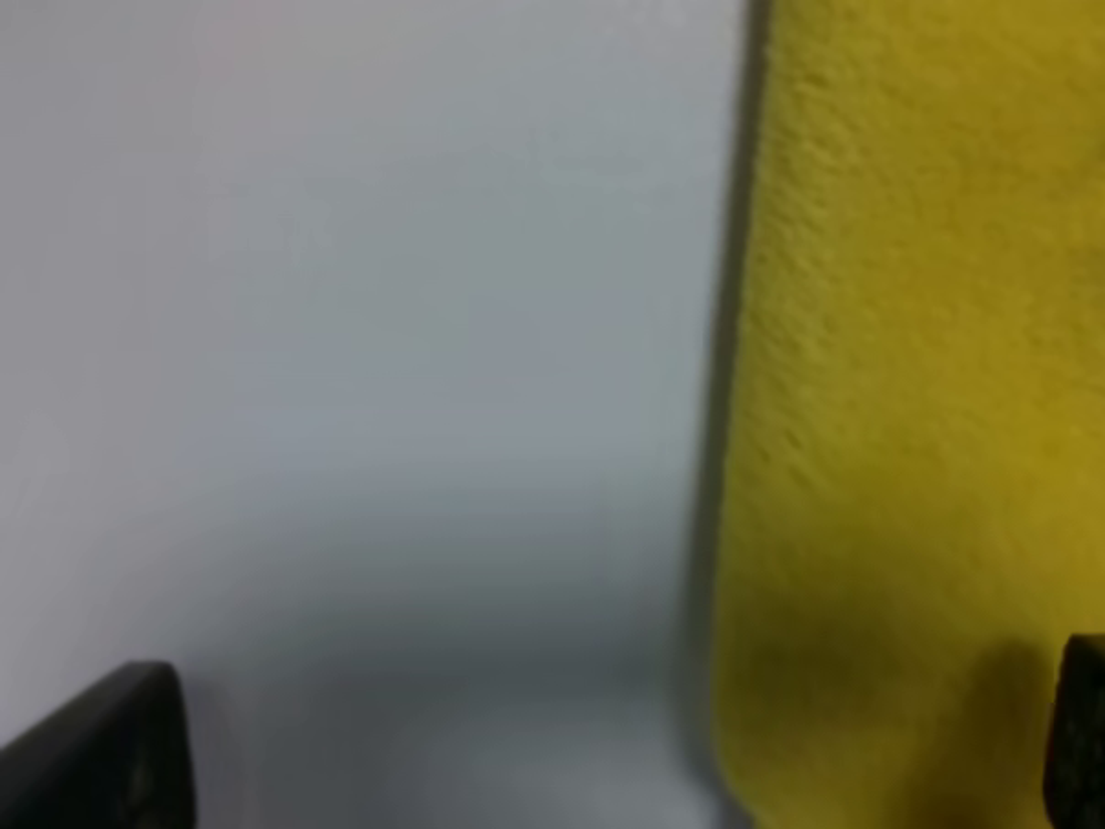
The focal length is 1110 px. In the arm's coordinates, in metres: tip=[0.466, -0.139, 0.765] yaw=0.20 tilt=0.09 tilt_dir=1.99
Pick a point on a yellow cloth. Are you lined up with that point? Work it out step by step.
Yellow cloth: pixel (933, 403)
Going straight down, the gripper lands at: (605, 604)
Offset right in the image ≈ 0.036 m
Offset up in the image ≈ 0.031 m
Image right, in the arm's axes = (cos(yaw), sin(yaw)) = (cos(0.20), sin(0.20)) = (0.980, 0.199)
Image up, in the arm's axes = (-sin(yaw), cos(yaw)) = (-0.199, 0.980)
Move = offset right × image right + offset up × image up = 0.036 × (0.980, 0.199) + 0.031 × (-0.199, 0.980) = (0.029, 0.038) m
Goal = tip + move = (0.466, -0.139) + (0.029, 0.038) = (0.495, -0.101) m
Length of the move = √(0.029² + 0.038²) = 0.048 m
Lined up (within 0.02 m)? 0.048 ≥ 0.02, so no
